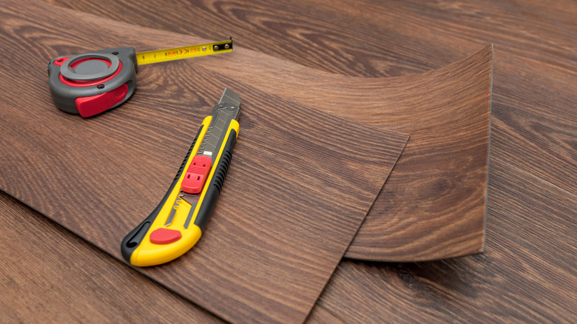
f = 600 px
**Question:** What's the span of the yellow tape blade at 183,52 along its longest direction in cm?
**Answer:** 8.1 centimetres.

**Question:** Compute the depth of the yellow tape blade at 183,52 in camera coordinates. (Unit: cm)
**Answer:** 50.3 centimetres.

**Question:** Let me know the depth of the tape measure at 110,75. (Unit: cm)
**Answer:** 44.9 centimetres.

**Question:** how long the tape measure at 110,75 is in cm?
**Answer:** 14.2 centimetres.

